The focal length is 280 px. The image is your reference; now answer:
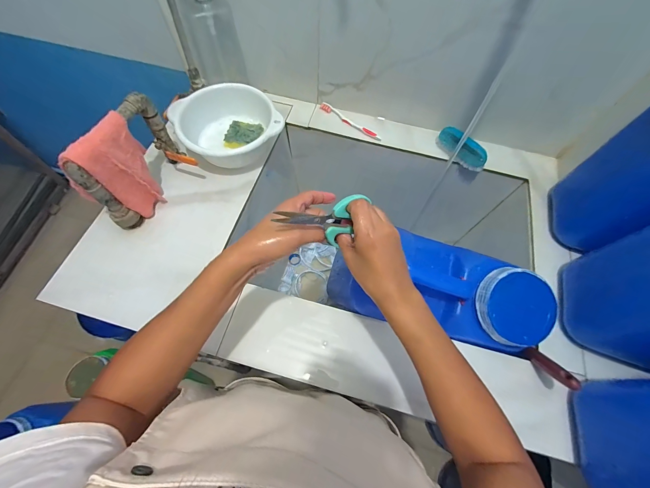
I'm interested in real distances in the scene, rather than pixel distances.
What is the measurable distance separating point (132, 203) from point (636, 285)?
2.664 ft

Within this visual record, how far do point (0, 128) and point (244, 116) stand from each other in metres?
1.582

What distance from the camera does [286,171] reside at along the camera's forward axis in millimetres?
793

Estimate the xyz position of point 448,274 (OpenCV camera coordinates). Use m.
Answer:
(0.217, 0.053, 0.495)

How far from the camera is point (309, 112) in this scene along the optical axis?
71.1cm

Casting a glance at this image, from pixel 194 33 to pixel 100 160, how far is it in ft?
1.073

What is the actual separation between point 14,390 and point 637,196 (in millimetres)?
2142

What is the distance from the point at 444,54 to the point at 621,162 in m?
0.354

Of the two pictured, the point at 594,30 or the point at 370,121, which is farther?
the point at 370,121

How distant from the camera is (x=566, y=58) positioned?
51.7cm

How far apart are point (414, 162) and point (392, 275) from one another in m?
0.502

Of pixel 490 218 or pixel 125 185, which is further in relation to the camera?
pixel 490 218

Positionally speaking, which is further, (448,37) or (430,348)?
(448,37)

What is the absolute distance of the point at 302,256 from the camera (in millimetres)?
969

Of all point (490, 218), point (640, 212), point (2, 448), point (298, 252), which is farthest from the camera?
point (298, 252)

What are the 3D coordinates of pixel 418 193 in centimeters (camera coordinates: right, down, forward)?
(25.1, -13.4, 75.8)

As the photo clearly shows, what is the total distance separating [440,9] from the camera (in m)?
0.503

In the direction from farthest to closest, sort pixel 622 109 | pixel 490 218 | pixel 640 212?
1. pixel 490 218
2. pixel 622 109
3. pixel 640 212

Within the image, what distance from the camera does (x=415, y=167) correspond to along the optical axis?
72.4 cm

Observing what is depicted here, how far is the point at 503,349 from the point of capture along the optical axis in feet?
1.499

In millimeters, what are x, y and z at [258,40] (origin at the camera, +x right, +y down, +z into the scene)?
(-146, -447, 621)

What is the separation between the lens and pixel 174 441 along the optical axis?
0.708ft

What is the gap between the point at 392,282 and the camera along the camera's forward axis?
306 millimetres
